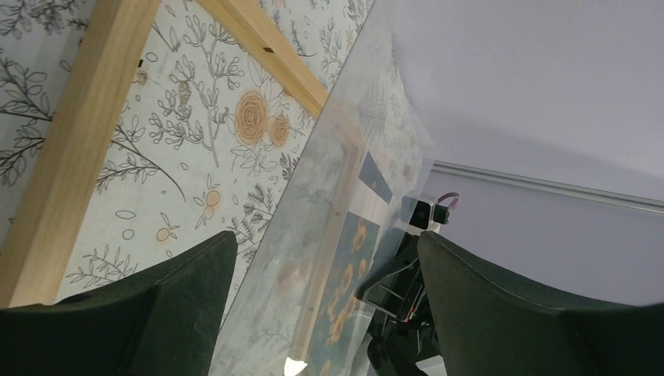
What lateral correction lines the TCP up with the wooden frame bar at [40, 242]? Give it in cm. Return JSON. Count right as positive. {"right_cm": -11.0}
